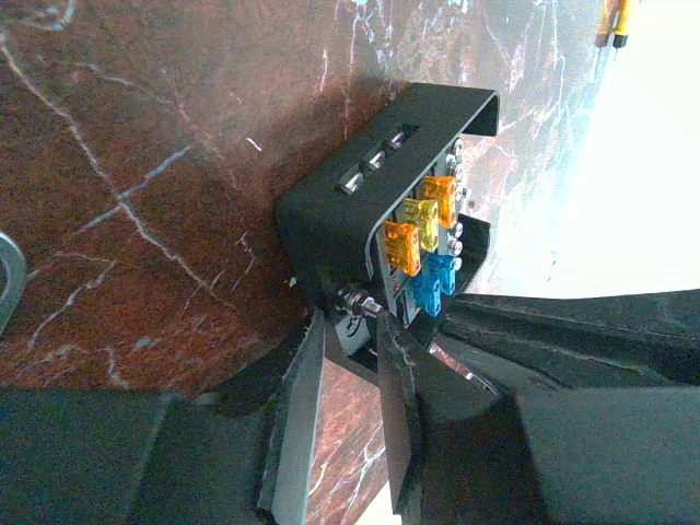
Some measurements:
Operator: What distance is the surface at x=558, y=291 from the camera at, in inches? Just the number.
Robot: 28
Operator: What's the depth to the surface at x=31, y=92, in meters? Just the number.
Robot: 0.07
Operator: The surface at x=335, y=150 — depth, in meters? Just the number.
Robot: 0.14
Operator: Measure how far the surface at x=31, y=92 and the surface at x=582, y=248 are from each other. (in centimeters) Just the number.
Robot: 72
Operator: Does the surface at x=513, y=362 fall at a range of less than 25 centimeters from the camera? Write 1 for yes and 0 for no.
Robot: 1
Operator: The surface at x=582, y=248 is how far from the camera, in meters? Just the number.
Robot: 0.66
